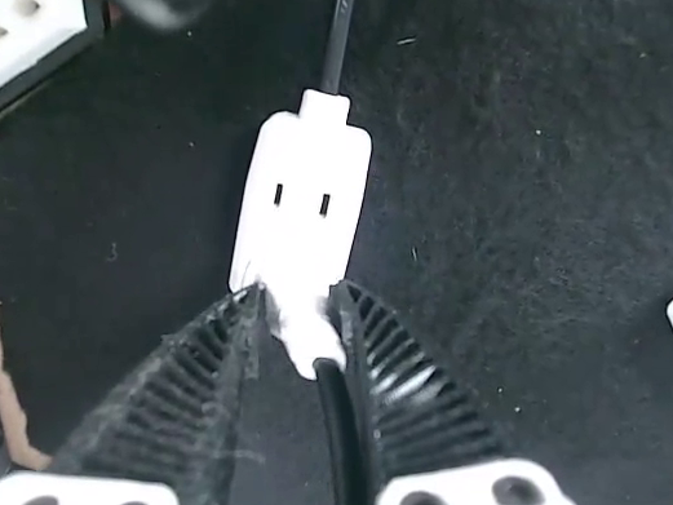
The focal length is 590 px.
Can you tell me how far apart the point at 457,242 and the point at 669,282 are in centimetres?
6.4

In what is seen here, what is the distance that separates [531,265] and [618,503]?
0.10 metres

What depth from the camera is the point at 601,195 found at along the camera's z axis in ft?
0.52

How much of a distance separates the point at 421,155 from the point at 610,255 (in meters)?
0.06

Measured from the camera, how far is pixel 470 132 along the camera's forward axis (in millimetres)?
149

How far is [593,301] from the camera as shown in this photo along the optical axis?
17.2 cm

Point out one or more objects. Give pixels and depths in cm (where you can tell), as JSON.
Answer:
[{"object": "white plug", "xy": [308, 342]}, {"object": "outlet socket", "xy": [299, 202], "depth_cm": 13.7}]

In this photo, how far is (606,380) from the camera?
0.18 meters

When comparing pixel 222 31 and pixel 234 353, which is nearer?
pixel 234 353

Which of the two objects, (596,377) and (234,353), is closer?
(234,353)

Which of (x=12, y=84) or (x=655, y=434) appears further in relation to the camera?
(x=655, y=434)

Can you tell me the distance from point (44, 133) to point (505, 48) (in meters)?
0.11

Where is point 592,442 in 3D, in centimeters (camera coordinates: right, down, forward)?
(8.1, 6.0, 19.2)

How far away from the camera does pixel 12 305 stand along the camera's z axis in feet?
0.52

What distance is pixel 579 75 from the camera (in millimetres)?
146

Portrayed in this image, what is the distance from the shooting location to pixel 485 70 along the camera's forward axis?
5.64 inches

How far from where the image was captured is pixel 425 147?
0.492ft

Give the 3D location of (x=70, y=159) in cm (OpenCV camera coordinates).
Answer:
(-6.6, -2.3, 14.4)
